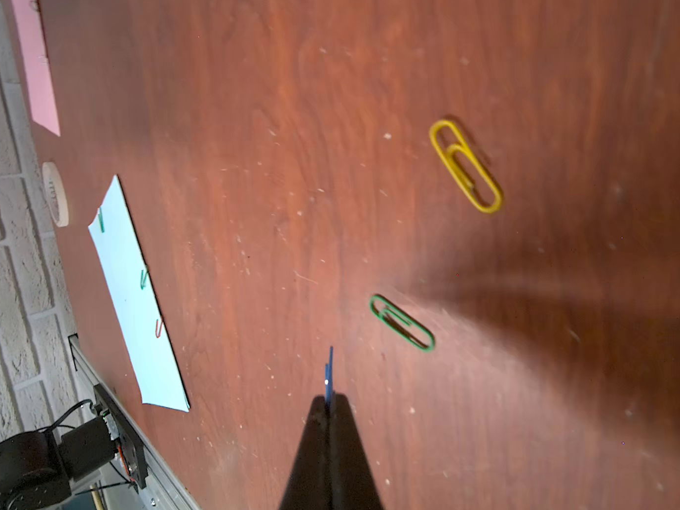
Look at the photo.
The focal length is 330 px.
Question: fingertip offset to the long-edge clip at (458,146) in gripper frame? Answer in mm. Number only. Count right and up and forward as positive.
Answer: (36, 64, 34)

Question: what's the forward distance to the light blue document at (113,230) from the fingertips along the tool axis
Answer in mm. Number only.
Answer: 238

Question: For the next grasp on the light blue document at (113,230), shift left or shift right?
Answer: left

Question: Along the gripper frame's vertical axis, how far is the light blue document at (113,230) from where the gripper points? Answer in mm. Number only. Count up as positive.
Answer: -67

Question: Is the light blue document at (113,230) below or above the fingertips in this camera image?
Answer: above

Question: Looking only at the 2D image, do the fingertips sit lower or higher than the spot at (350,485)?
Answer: higher

